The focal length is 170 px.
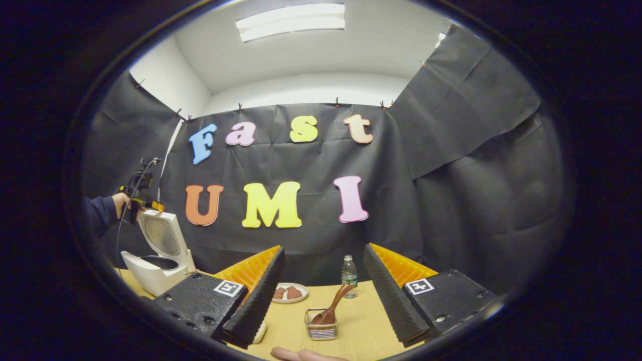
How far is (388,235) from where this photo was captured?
32.48 inches

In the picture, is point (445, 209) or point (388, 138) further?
point (388, 138)

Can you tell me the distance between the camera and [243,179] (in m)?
0.926

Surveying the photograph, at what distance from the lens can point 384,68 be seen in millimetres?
1616

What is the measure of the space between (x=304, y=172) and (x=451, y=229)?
917mm

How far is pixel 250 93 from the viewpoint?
159.4cm

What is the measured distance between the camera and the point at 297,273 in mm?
745

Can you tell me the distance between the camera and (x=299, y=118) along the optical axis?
1.100 metres

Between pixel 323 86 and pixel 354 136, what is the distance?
1107 mm

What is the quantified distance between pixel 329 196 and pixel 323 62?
203.8 cm

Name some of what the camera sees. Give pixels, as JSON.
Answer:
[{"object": "white rice cooker", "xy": [159, 260]}, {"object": "small square wire chopstick holder", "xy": [321, 330]}, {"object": "tan wooden table", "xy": [366, 321]}, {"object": "brown wooden spoon", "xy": [332, 306]}]

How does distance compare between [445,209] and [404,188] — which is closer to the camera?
[445,209]

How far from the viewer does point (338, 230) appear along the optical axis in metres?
0.830

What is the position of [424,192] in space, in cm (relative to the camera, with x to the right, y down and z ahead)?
(60.3, 5.6, 81.5)

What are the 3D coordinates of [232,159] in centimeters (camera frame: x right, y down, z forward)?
(-60.4, -19.0, 96.1)

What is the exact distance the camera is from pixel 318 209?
880 mm

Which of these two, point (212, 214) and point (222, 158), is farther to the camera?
point (222, 158)

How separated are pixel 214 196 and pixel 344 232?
828mm
